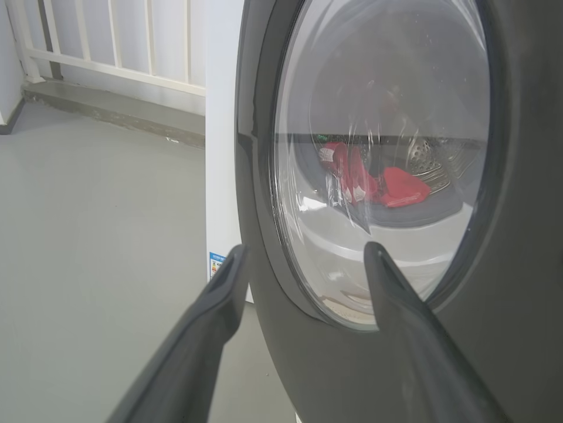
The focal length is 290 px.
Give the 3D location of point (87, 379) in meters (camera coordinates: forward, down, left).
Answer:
(0.508, 0.287, 0.332)

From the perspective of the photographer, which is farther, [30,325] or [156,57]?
[156,57]

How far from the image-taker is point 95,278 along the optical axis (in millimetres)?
696

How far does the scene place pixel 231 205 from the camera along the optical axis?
52.3cm

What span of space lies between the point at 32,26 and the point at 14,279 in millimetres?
1081

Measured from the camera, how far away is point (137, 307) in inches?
25.21

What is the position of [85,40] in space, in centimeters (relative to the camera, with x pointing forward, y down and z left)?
(113.4, -66.8, 76.8)

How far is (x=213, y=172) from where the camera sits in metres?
0.499

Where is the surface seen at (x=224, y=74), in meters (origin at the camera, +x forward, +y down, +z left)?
(0.406, -0.192, 0.079)

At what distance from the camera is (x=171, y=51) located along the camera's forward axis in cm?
107.5

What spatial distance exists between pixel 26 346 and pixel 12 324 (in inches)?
2.94

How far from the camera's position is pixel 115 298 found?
654 mm

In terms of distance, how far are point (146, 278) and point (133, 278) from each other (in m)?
0.029

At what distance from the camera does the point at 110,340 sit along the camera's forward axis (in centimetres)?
57.2

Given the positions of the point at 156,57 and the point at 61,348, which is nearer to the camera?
the point at 61,348

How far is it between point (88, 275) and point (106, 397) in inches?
12.36

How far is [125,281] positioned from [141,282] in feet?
0.121

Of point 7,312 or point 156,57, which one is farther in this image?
point 156,57

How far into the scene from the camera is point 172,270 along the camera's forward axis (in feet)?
2.415

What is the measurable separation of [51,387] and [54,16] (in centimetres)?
131.3

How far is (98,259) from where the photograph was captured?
2.447 feet
